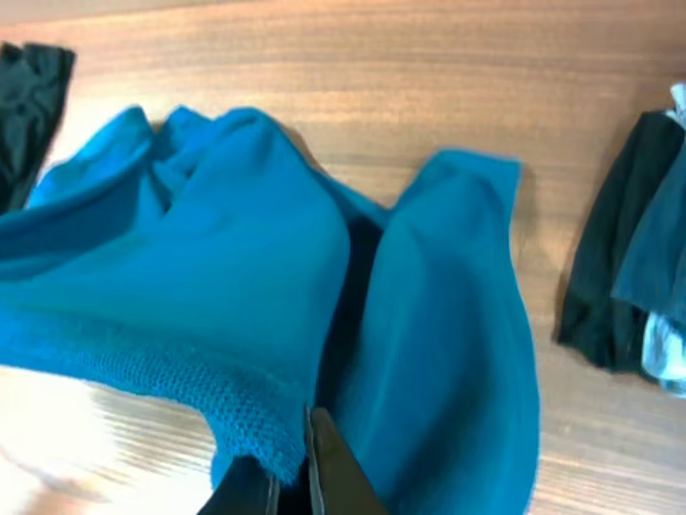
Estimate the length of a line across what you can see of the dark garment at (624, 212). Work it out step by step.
True span ≈ 24.3 cm
Edges: (596, 365), (643, 115)
Apparent span = √((643 − 596)² + (365 − 115)²) = 254 px
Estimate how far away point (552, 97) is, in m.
0.48
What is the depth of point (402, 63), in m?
0.54
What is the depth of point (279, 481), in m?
0.07
